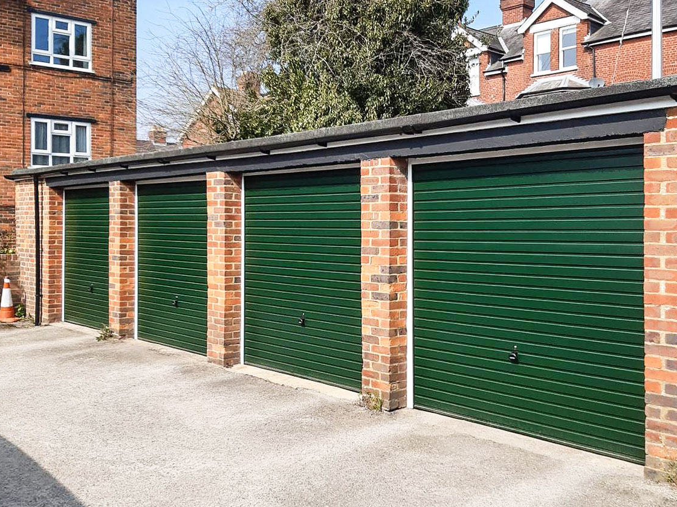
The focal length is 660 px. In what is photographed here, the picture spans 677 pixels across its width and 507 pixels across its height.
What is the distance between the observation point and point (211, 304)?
9.13 m

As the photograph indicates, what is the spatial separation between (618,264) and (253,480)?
3.33 m

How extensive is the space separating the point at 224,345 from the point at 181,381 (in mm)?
856

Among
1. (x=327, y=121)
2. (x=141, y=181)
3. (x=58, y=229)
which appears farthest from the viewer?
(x=327, y=121)

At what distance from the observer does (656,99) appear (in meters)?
4.72

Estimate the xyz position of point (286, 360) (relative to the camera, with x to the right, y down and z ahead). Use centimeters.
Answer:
(-65, 135, 838)

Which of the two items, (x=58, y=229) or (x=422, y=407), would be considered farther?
(x=58, y=229)

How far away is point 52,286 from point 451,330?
9267 millimetres

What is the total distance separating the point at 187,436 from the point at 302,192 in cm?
331

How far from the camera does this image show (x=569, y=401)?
220 inches

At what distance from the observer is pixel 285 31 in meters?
18.5

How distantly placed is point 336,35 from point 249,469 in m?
14.0

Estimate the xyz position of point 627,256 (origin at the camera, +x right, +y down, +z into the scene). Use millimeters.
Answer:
(2284, 26, 5223)

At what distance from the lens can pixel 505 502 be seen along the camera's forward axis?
4536 millimetres

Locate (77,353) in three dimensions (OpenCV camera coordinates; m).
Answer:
(-3.92, 1.50, 10.00)

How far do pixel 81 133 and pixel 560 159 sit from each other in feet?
54.1

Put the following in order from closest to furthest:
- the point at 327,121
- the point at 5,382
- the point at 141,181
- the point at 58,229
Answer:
1. the point at 5,382
2. the point at 141,181
3. the point at 58,229
4. the point at 327,121

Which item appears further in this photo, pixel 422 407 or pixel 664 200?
pixel 422 407

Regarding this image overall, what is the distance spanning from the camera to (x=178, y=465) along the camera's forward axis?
5.42m

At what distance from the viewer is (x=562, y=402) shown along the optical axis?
5633 mm

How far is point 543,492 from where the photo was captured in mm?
4669

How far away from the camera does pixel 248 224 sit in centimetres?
898

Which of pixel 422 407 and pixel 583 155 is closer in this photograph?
pixel 583 155
